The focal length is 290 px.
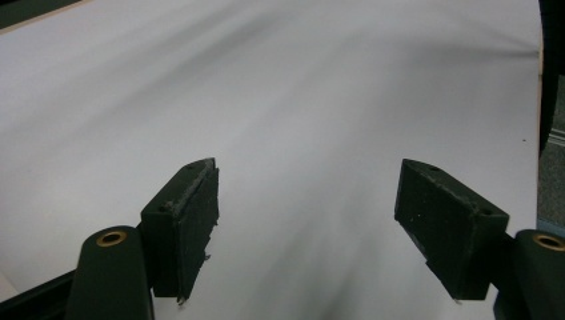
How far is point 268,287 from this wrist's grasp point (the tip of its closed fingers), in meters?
0.056

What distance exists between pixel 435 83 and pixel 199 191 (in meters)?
0.221

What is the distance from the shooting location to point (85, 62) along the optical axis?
0.909 ft

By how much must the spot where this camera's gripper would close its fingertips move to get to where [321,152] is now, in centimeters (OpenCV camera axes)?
(1.5, -1.2, 7.2)

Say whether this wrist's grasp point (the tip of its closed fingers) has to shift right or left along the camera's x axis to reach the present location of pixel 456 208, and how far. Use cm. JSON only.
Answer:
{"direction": "right", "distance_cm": 3.5}

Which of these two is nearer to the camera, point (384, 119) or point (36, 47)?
point (384, 119)

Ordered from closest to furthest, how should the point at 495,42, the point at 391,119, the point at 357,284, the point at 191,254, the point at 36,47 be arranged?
the point at 191,254 < the point at 357,284 < the point at 391,119 < the point at 495,42 < the point at 36,47

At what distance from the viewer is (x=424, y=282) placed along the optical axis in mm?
130

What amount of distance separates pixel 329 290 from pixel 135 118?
7.18 inches

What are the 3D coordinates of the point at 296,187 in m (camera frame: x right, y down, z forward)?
(0.008, 0.016, 0.168)

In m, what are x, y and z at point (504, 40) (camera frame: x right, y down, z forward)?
(0.211, -0.114, 0.274)

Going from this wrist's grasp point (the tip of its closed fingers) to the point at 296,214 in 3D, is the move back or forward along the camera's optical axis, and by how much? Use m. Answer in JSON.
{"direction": "forward", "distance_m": 0.043}

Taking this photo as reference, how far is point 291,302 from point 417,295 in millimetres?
56

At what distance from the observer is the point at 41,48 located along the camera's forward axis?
299 mm

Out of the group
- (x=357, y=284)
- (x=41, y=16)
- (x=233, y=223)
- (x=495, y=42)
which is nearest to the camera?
(x=357, y=284)

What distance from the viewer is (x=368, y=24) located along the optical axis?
30.7 cm

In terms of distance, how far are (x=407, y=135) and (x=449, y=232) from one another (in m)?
0.128

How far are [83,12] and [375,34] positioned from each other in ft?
1.164

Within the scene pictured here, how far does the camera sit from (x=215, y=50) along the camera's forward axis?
283 millimetres

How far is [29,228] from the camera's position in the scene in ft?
0.514

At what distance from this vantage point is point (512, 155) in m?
0.177

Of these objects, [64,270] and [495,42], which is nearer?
[64,270]

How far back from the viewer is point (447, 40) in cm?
27.7

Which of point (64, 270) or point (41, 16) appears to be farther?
point (41, 16)

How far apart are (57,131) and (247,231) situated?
0.168 meters

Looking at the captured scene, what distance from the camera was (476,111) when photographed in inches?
8.13

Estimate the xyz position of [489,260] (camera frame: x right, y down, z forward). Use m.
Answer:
(0.050, 0.024, 0.069)
